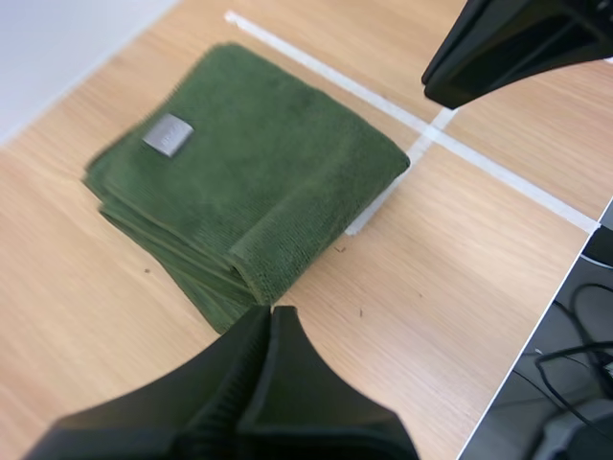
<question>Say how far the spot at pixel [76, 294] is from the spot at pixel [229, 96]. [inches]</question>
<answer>7.7 inches</answer>
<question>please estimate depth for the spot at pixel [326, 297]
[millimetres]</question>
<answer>272 millimetres</answer>
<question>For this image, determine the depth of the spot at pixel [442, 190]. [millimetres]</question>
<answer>297 millimetres</answer>
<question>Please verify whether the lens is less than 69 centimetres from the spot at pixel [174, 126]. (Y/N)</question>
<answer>Y</answer>
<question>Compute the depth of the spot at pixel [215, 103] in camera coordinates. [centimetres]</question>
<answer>29.9 centimetres</answer>
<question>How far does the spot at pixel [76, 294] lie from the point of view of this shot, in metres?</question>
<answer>0.282 metres</answer>
